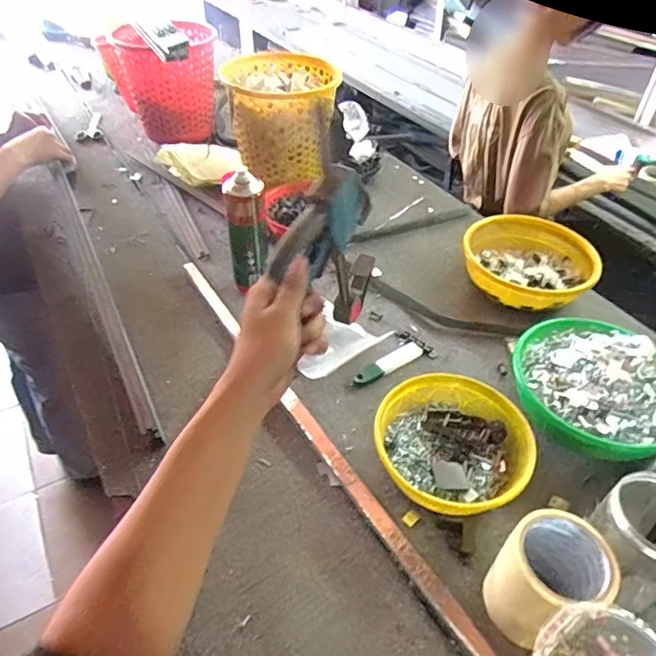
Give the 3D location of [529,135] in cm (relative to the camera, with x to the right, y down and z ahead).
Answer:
(43.3, -41.4, 109.2)

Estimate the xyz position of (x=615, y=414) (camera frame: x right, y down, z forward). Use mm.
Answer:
(362, 109, 640)

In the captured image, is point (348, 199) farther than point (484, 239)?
No

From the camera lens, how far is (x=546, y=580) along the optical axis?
0.545m

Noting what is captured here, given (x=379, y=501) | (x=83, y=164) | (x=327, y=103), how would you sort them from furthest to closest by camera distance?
(x=83, y=164) > (x=327, y=103) > (x=379, y=501)

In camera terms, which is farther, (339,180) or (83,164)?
(83,164)

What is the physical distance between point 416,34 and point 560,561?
2.264 m

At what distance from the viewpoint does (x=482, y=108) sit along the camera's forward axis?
1217 millimetres

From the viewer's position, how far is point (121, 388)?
717 millimetres

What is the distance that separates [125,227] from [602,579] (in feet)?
3.160

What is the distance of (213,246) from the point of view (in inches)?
38.45

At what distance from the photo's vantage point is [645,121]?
1.508m

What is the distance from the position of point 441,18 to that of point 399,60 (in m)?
0.232

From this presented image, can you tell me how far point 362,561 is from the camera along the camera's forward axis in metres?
0.571

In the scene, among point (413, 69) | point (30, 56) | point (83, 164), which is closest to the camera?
point (83, 164)

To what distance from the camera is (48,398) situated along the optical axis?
1397 millimetres

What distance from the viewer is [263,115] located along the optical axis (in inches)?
38.16

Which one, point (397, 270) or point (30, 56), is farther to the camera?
point (30, 56)

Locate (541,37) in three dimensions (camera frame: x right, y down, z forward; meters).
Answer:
(0.462, -0.627, 1.098)

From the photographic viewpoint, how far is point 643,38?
145.7 cm

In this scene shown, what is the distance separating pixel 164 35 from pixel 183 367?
0.699m

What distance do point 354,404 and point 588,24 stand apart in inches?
58.73

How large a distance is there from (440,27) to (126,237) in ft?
5.517
